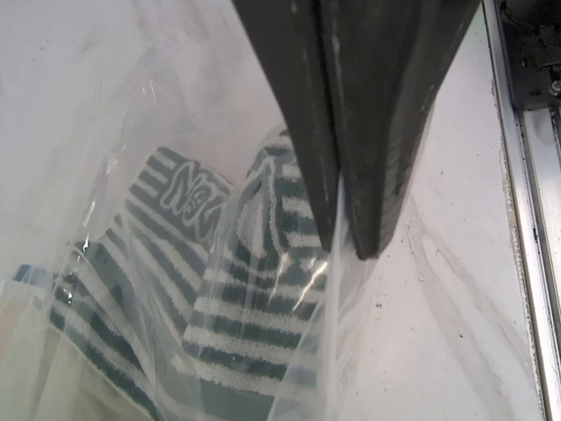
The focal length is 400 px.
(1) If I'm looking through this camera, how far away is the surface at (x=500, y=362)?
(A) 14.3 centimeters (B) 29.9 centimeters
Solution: B
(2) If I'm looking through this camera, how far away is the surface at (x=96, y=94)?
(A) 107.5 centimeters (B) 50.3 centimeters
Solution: B
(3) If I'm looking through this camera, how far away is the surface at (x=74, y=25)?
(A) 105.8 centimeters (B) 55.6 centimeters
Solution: B
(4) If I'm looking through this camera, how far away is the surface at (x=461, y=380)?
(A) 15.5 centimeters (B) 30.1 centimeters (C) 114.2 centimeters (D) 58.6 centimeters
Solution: B
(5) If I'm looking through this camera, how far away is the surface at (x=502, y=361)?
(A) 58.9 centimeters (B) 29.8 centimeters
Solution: B
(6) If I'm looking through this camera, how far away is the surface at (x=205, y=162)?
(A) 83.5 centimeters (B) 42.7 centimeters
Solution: B
